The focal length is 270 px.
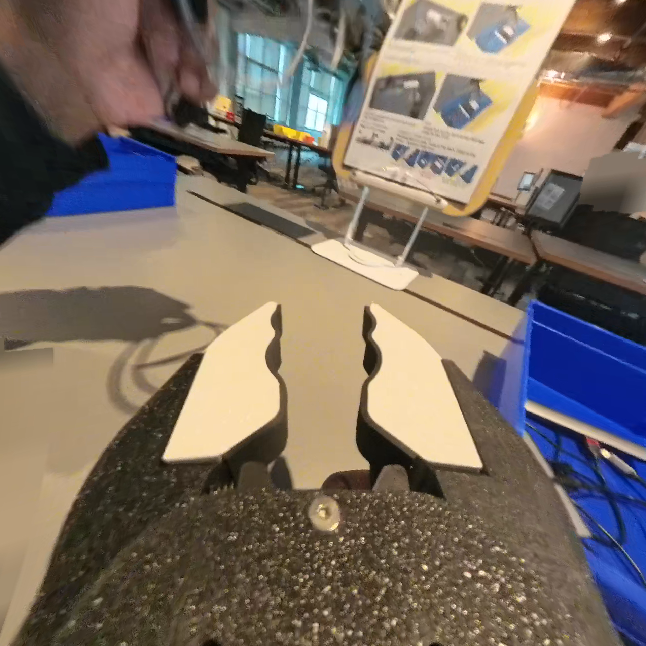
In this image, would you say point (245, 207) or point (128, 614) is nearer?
point (128, 614)

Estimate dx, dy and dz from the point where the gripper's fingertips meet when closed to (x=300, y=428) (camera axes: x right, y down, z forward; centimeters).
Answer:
(-2.0, 11.0, 11.2)

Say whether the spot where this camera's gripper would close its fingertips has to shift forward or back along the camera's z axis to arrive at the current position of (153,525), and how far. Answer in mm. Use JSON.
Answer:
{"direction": "back", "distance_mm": 96}

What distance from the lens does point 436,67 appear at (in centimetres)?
50.4

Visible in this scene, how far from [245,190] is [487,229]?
215.8cm

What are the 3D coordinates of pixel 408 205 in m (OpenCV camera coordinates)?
(0.605, -0.829, 1.916)

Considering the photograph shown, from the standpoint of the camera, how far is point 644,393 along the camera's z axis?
334mm

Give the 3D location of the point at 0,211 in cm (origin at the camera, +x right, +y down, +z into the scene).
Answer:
(-21.2, -7.4, 17.8)

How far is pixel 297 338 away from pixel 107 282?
267 mm

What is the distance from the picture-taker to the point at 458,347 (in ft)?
1.400

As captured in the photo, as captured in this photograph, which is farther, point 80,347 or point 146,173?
point 146,173

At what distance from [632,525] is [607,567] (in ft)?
0.450

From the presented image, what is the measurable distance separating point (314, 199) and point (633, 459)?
4.859 metres

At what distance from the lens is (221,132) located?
4.755m

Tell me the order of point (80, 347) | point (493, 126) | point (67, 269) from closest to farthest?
point (80, 347) < point (67, 269) < point (493, 126)

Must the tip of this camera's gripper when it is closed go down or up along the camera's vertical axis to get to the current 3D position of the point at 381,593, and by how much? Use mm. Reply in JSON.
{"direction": "down", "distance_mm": 50}

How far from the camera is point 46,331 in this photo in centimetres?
27.8

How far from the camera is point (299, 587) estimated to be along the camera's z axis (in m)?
0.040

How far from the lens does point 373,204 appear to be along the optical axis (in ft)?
5.584

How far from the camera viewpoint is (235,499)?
50 mm

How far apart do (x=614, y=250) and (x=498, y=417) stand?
262.9cm

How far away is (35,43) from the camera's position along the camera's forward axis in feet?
0.488

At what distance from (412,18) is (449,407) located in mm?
759

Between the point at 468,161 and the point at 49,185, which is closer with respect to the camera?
the point at 49,185

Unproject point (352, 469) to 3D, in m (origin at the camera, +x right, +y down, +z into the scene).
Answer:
(0.025, 0.125, 0.232)

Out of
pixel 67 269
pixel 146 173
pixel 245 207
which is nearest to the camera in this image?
pixel 67 269

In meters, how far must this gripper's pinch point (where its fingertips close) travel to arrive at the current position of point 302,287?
0.335
